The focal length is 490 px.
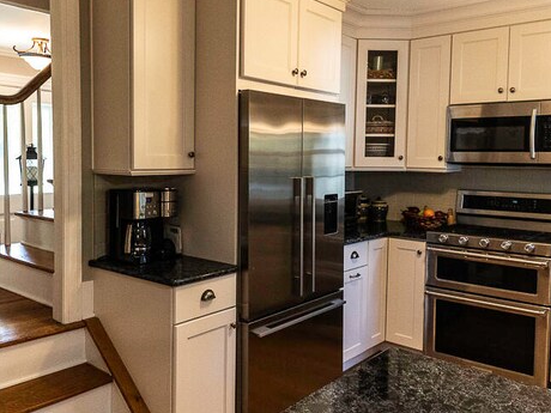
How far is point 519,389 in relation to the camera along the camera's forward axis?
4.11 ft

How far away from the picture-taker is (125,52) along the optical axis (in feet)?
7.51

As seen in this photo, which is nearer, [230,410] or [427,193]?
[230,410]

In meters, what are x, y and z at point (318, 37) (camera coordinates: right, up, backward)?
(0.25, 1.02, -2.94)

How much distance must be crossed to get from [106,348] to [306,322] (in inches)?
43.1

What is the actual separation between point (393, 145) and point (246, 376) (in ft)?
7.43

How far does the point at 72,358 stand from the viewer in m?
2.50

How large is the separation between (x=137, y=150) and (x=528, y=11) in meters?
2.82

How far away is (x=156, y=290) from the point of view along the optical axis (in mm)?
2246

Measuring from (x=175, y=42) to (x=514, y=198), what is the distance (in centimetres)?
276

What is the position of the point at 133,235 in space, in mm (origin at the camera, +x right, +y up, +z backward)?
(-737, -149, -2506)

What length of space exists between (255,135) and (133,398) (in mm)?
1401

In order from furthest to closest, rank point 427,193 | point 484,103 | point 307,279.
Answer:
point 427,193, point 484,103, point 307,279

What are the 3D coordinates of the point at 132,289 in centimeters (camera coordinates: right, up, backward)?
(-70, -40, -236)

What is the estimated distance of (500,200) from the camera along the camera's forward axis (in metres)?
3.86

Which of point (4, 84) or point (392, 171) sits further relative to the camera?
point (4, 84)

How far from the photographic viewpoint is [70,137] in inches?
94.5

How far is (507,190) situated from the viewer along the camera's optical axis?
152 inches

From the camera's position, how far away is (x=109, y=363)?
242 cm

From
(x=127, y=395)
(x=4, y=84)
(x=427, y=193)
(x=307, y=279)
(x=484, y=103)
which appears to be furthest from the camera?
(x=4, y=84)

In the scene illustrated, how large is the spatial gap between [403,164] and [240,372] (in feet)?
7.22

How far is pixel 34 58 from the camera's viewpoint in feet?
12.6

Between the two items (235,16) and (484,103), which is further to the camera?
(484,103)
